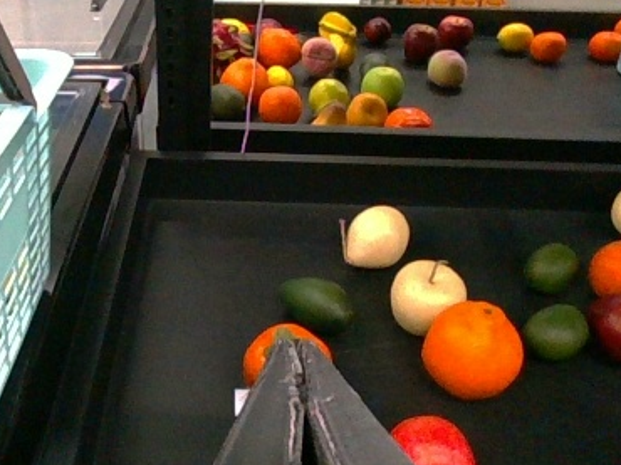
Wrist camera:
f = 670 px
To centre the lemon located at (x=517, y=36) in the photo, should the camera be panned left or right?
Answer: Right.
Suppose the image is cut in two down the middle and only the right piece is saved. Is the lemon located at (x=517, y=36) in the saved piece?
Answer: Yes.
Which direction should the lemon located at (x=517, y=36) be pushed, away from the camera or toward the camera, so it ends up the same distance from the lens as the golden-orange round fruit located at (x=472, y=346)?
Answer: Toward the camera.
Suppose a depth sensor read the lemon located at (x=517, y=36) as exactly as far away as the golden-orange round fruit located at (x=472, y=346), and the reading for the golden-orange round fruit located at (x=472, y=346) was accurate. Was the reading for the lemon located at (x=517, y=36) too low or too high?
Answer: Too low.
